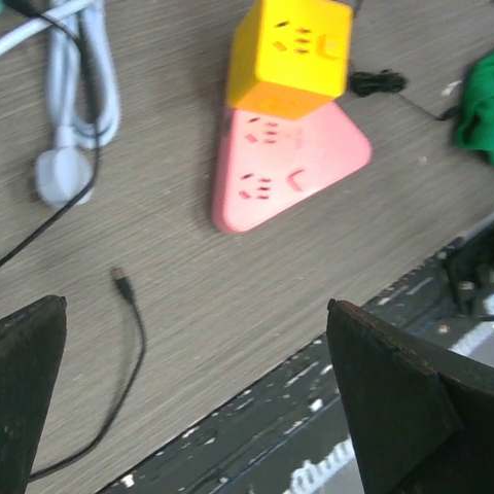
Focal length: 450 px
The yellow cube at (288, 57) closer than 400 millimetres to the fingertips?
Yes.
